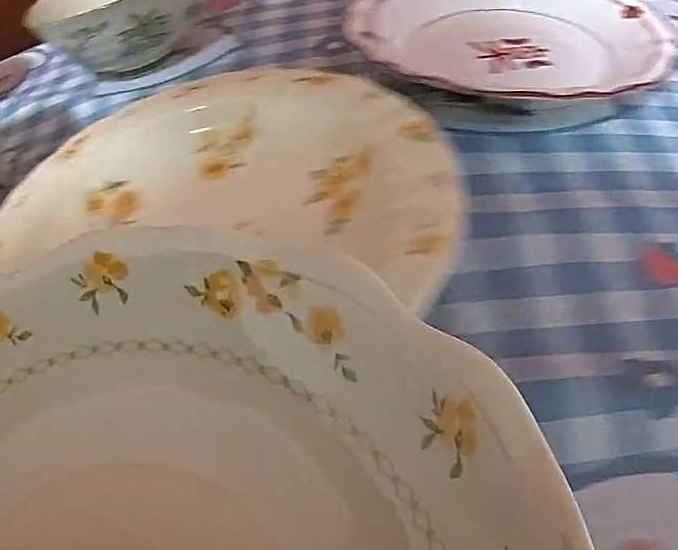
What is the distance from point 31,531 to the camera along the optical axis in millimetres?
131

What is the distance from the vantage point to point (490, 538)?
3.77 inches

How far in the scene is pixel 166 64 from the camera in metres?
0.386

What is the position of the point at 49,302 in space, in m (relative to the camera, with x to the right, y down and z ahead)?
(-0.074, 0.003, 0.146)

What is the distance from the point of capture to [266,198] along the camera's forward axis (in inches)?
10.26

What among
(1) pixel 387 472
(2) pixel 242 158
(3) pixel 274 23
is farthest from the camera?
(3) pixel 274 23

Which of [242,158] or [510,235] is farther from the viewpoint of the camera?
[242,158]

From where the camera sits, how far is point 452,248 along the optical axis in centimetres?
19.3

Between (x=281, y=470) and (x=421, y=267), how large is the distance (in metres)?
0.086

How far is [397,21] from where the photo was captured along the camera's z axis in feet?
1.105

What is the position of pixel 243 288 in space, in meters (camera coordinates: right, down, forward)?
(-0.021, 0.002, 0.136)

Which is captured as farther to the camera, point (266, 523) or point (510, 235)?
point (510, 235)

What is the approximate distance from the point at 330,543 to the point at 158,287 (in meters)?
0.071

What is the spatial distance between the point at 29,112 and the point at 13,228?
18.7 centimetres

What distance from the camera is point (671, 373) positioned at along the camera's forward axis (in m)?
0.188

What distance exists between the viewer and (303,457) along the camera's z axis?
124mm

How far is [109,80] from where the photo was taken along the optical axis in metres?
0.392

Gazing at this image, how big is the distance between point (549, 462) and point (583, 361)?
0.112 meters

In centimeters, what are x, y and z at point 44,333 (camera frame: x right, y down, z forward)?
(-7.6, 1.0, 14.7)

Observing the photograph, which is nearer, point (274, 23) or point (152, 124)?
point (152, 124)

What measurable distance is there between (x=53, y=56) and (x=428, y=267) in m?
0.418

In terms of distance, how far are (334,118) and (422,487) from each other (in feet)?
0.612

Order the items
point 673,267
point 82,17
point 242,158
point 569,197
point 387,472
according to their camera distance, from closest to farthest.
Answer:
1. point 387,472
2. point 673,267
3. point 569,197
4. point 242,158
5. point 82,17
